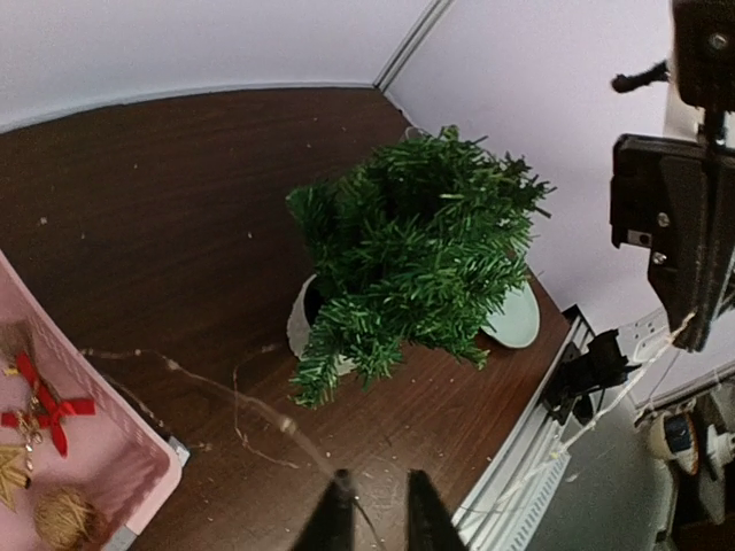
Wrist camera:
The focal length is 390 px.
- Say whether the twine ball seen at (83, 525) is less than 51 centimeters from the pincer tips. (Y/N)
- Y
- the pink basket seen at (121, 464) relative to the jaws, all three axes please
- left 22.0 centimeters; down 15.5 centimeters; forward 10.5 centimeters
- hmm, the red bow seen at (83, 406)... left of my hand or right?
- left
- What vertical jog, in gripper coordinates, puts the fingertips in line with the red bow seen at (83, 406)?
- down 11.1 centimeters
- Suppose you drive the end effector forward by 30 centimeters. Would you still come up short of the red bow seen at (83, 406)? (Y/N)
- N
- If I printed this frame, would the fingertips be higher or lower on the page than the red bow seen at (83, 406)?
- lower
